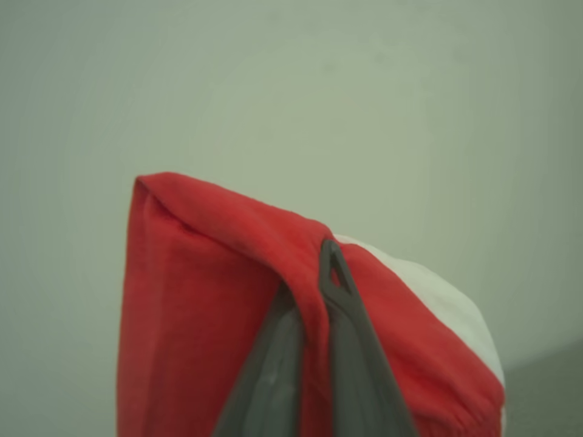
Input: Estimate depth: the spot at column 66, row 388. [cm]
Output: 45.5 cm
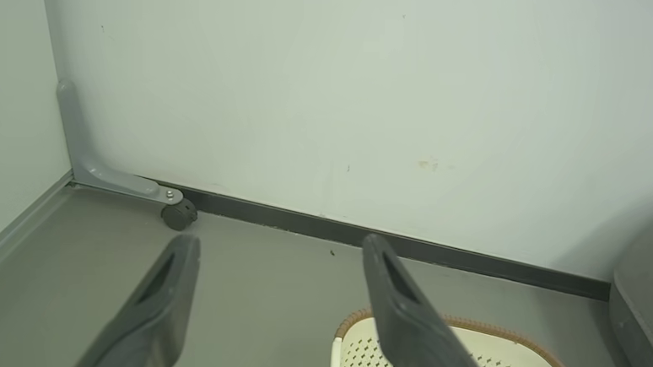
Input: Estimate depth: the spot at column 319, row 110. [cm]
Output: 70.4 cm
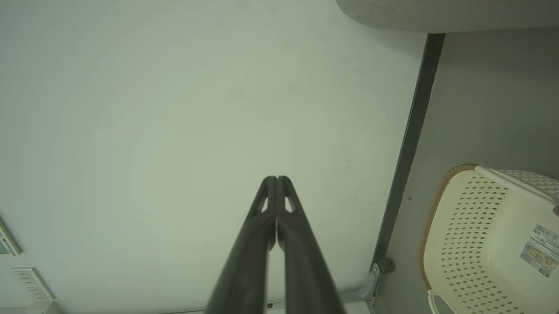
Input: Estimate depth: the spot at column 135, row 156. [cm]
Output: 61.8 cm
